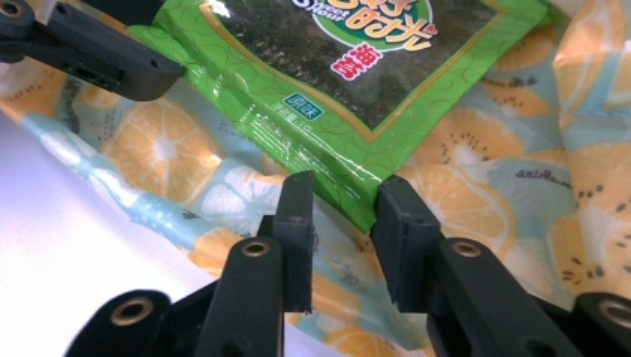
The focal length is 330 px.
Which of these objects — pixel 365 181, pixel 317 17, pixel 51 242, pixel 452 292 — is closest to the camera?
pixel 452 292

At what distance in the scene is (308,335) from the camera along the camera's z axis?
11.8 cm

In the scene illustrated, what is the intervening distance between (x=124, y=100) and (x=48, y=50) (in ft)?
0.15

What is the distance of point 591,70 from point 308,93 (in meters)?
0.08

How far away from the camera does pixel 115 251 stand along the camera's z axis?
134 millimetres

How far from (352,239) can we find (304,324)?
3.6 cm

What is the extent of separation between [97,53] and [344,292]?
115 mm

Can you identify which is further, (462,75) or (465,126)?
(465,126)

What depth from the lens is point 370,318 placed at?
0.366 ft

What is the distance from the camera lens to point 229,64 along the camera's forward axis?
0.11m

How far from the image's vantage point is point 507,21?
13.6 centimetres

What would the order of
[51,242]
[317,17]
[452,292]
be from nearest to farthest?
[452,292] → [317,17] → [51,242]

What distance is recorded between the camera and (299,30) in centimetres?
11.0

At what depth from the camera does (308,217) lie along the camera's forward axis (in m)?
0.07

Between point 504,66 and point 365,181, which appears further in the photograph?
point 504,66

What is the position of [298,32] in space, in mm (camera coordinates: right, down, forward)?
(-6, -50, 110)

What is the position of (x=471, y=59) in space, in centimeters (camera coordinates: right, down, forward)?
(5.9, -4.5, 12.2)

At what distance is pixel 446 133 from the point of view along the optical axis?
141 millimetres

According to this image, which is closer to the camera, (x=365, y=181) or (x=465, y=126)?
(x=365, y=181)

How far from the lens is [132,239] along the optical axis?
0.441 feet

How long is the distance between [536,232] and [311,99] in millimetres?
98

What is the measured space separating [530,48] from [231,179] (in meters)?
0.15

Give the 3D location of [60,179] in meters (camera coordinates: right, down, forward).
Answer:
(-0.114, 0.001, 0.144)
